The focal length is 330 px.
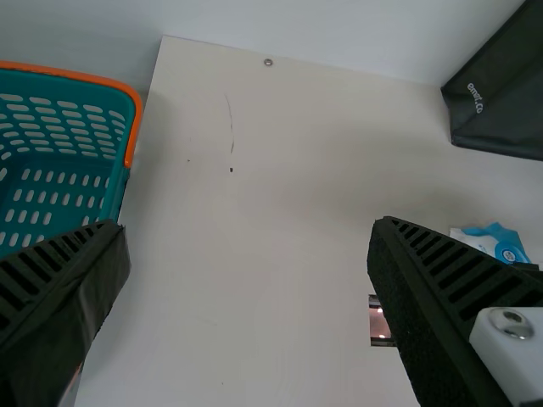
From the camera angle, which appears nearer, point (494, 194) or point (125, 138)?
point (125, 138)

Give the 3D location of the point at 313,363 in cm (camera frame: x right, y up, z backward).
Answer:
(4.7, -18.7, -37.2)

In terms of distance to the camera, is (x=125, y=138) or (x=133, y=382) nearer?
(x=133, y=382)

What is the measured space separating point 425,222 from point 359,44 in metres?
0.29

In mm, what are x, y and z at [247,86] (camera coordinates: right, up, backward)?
(-37, 171, -507)

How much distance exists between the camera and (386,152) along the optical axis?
51.0cm

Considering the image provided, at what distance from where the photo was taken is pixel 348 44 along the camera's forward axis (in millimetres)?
520

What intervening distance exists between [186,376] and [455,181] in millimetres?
464

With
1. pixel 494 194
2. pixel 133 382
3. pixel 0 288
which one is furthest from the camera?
pixel 494 194

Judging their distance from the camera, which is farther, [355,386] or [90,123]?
[90,123]

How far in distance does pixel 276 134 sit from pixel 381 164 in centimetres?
16.5

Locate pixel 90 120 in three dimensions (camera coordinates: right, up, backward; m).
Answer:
(-0.258, 0.110, -0.468)

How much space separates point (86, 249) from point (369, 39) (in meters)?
0.53

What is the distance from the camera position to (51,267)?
8.6 centimetres

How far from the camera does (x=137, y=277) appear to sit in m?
0.37

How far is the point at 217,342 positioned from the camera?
0.36m

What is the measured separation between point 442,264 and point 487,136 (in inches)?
21.72

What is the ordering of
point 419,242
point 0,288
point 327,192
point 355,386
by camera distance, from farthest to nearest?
1. point 327,192
2. point 355,386
3. point 419,242
4. point 0,288

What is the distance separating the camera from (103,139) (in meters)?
0.50

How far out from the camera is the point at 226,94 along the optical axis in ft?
1.62

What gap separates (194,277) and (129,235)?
92 mm

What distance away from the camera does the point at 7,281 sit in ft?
0.26

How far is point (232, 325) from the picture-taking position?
0.37 meters
